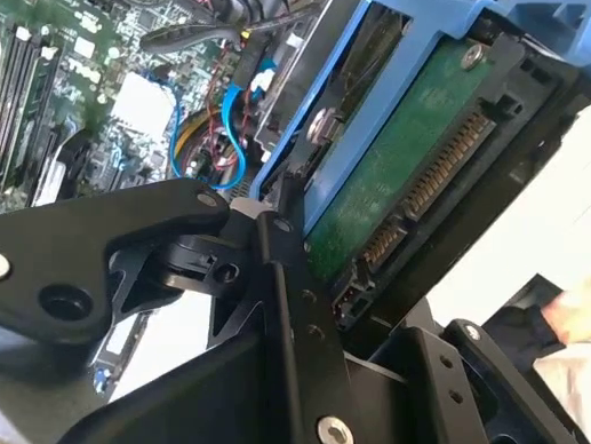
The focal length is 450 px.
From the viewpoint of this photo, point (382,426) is three inches away.
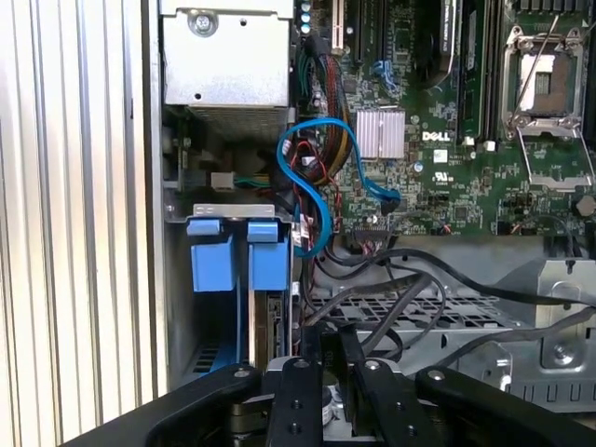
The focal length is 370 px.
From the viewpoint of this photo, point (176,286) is nine inches away.
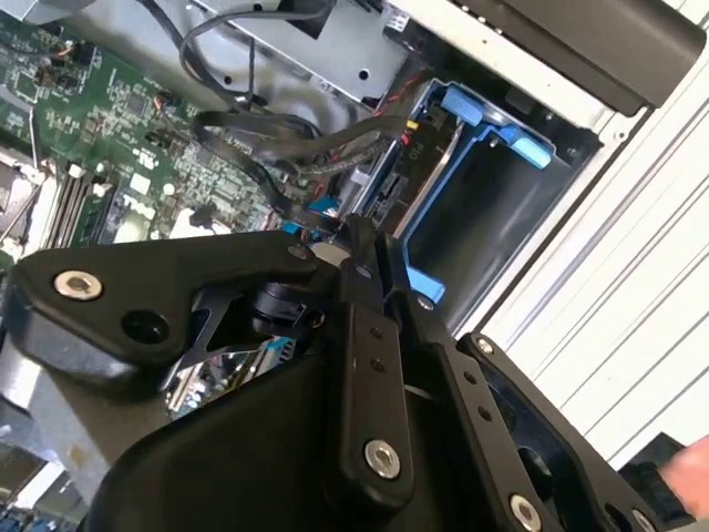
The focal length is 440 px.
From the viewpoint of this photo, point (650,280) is thirteen inches away.
